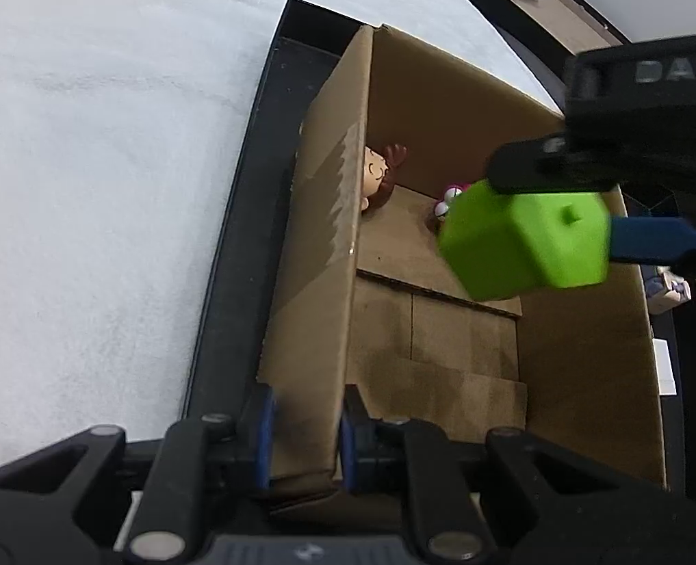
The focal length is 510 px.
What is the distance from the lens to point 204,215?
0.787 feet

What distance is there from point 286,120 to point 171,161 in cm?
7.5

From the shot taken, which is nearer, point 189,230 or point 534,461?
point 534,461

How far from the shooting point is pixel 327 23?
310mm

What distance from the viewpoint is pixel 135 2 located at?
0.287 metres

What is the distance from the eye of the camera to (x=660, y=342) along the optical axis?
33.2cm

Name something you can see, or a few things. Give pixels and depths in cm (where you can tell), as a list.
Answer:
- black tray [238, 258]: 23.5 cm
- white cloth [6, 128]: 21.0 cm
- pink figurine [452, 204]
- small brown-haired figurine [378, 175]: 24.5 cm
- open cardboard box [588, 366]: 21.9 cm
- green hexagonal block [525, 242]: 15.3 cm

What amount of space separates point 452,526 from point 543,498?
0.016 m

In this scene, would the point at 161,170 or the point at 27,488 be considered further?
the point at 161,170

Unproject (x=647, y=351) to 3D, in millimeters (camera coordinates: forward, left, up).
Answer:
(189, -128, -29)

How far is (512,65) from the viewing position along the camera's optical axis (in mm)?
448

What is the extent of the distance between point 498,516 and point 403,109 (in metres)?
0.203

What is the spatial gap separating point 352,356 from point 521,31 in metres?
0.486

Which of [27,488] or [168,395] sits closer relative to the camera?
[27,488]

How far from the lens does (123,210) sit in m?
0.222

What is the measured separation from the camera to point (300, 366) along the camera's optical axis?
0.502ft

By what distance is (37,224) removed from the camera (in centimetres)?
20.0

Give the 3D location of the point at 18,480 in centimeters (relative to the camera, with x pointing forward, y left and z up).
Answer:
(6.8, 5.5, -3.4)
